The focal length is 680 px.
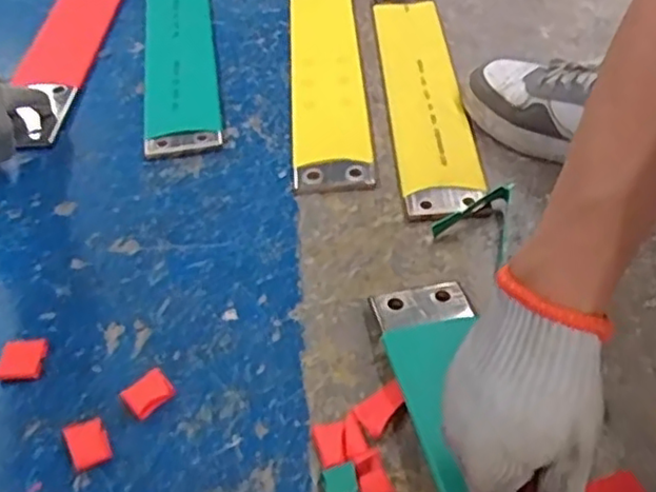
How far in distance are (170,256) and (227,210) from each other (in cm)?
7.1

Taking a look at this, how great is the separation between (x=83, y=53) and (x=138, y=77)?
121 millimetres

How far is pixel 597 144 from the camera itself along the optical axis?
1.144 ft

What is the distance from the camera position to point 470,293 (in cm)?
55.7

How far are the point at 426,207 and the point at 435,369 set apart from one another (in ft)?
0.566

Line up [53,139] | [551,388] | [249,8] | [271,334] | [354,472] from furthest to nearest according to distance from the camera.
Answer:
[249,8] → [53,139] → [271,334] → [354,472] → [551,388]

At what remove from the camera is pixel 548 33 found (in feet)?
2.676

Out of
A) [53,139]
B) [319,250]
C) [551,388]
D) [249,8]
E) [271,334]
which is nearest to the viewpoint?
[551,388]

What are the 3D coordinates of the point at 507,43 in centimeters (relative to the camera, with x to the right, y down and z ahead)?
(21.8, -24.6, 81.2)

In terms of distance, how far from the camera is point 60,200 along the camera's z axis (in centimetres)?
65.5

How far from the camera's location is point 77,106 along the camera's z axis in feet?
2.482

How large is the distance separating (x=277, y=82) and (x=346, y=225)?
0.237 meters

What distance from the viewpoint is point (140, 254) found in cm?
61.2

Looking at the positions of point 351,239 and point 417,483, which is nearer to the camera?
point 417,483

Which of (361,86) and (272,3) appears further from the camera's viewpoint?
(272,3)

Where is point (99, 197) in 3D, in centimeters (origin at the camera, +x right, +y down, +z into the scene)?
(-21.5, -4.6, 65.9)

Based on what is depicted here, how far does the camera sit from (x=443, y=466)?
0.447 metres

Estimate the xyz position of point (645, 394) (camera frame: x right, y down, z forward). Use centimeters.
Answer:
(23.0, 10.8, 48.7)

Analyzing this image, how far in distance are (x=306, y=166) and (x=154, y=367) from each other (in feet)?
0.790

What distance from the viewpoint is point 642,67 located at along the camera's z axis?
1.115 feet

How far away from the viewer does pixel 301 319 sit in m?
0.558

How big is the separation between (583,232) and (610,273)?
0.025 m

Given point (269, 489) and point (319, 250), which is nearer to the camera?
point (269, 489)
